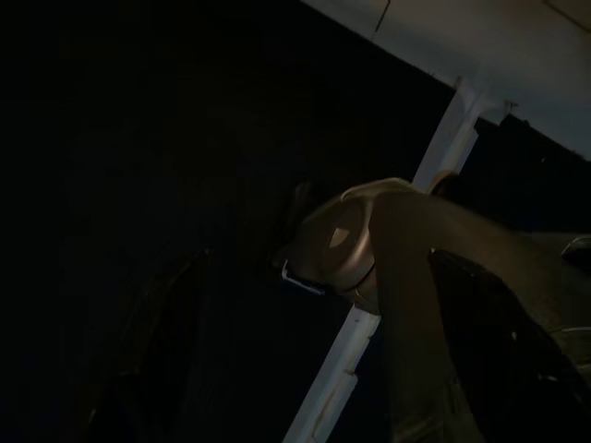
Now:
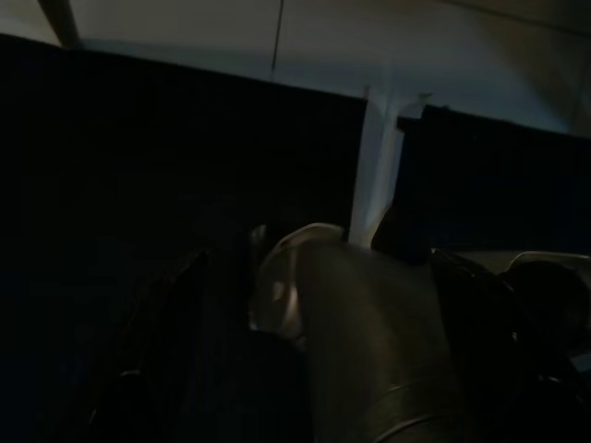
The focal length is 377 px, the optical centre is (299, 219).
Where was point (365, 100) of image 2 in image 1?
[454, 89]
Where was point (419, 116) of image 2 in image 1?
[498, 123]
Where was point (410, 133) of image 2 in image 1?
[483, 137]
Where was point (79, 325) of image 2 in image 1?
[114, 221]
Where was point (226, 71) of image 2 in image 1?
[332, 17]
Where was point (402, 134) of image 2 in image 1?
[476, 135]
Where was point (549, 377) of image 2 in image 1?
on the gripper
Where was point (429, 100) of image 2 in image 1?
[513, 110]
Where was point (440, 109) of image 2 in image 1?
[521, 122]
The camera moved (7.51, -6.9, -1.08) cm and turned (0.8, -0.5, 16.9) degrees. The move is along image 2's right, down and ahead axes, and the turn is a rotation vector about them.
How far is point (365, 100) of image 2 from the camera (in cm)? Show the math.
Match in image 1: (454, 89)
Lens distortion: small
With the camera's turn undone = (454, 89) rotated by (-0.8, 0.5, -16.9) degrees = (413, 55)
Shift in x = 413 − 365 = 48 px
Pixels from centre = 413 − 299 = 114 px
Depth = (focal length × move right − pixels from centre × move ahead) / shift = (377 × 7.51 − 114 × (-1.08)) / 48 = (2831.27 − (-123.12)) / 48 = 2954.39 / 48 = 61.5 cm
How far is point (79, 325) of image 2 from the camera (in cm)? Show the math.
Match in image 1: (114, 221)
Lens distortion: small
With the camera's turn undone = (114, 221) rotated by (-0.8, 0.5, -16.9) degrees = (127, 279)
Shift in x = 127 − 79 = 48 px
Pixels from centre = 127 − 299 = -172 px
Depth = (focal length × move right − pixels from centre × move ahead) / shift = (377 × 7.51 − (-172) × (-1.08)) / 48 = (2831.27 − 185.76) / 48 = 2645.51 / 48 = 55.1 cm
